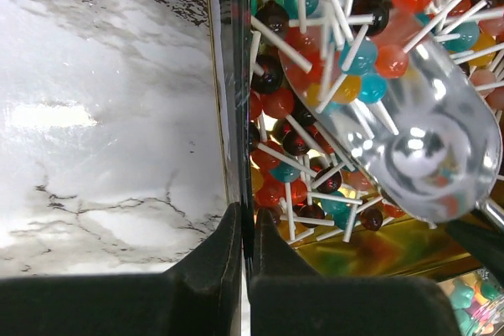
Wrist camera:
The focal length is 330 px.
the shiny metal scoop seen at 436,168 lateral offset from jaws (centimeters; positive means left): -7.9
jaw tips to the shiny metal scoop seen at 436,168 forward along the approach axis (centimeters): 1.3
